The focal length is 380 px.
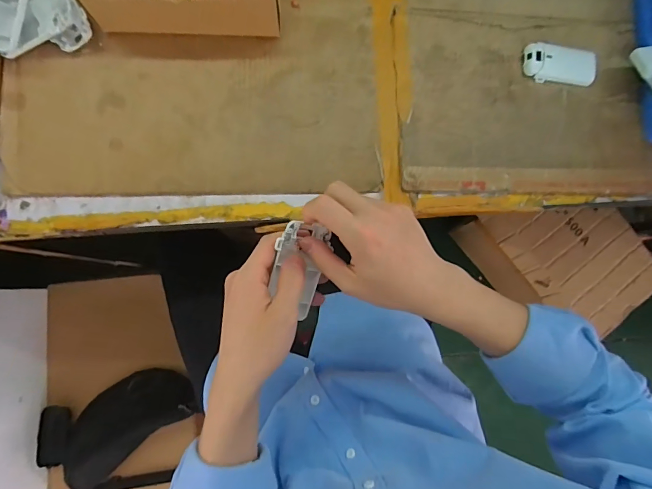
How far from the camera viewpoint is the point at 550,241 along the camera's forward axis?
881mm

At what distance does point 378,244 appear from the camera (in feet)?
0.936

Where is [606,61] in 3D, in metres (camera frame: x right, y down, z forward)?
(0.356, -0.232, 0.464)

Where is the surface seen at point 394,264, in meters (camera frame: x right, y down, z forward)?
(0.053, 0.015, 0.289)

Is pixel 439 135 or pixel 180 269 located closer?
pixel 439 135

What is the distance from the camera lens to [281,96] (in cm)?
45.4

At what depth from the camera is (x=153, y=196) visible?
1.469ft

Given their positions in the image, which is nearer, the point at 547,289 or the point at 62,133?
the point at 62,133

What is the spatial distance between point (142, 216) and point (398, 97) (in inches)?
13.19

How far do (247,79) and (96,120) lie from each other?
0.180m

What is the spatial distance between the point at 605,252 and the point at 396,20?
0.771 m

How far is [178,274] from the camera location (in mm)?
620

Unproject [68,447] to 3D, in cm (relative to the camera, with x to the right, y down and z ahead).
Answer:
(-48.3, 38.3, 72.7)

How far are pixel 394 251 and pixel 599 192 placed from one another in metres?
0.343

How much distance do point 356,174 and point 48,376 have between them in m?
0.767

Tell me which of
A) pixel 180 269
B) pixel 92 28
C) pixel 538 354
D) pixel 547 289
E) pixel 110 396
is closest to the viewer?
pixel 538 354

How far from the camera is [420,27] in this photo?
0.463m

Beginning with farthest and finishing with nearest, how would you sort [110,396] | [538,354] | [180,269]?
1. [110,396]
2. [180,269]
3. [538,354]

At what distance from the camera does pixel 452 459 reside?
0.352 meters

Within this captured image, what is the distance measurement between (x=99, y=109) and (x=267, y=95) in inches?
7.66

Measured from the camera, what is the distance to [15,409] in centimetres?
68.2

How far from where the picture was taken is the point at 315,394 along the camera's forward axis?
450 mm

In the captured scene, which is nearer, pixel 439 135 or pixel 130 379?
pixel 439 135
